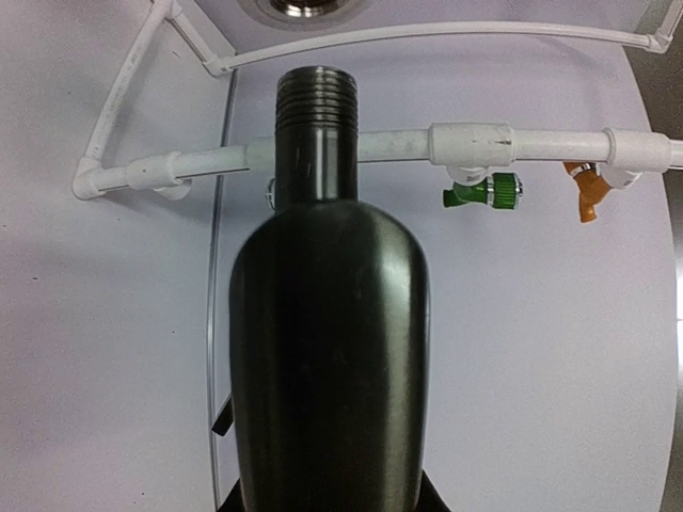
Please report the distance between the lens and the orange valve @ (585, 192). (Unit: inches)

12.6

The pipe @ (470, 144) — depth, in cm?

24.6

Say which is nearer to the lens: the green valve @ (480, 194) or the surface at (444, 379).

green valve @ (480, 194)

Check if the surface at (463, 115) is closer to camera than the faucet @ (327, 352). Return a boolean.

false

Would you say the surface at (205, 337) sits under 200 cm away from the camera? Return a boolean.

true

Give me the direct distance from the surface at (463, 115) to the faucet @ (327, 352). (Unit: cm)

71.0

